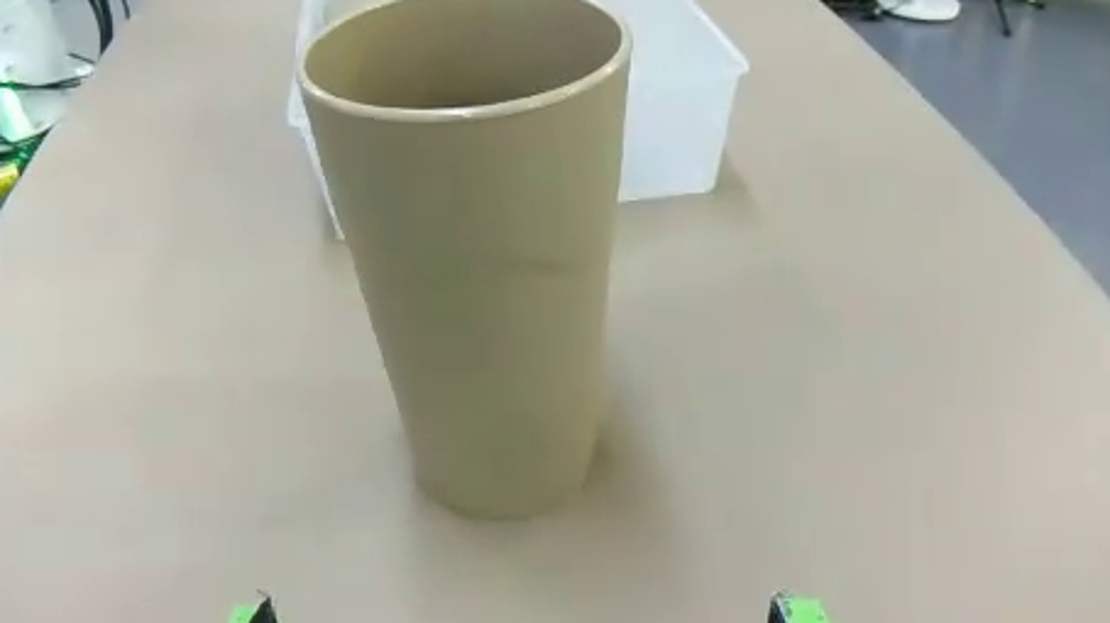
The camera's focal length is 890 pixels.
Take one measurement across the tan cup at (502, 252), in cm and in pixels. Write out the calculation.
Actual size ~ 7.1 cm
Opposite edges: (347, 241), (608, 261)
Size in the image = sqrt((608 - 347)**2 + (261 - 241)**2) = 262 px
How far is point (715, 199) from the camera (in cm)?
44.2
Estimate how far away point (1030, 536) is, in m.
0.28
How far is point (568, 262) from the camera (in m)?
0.23
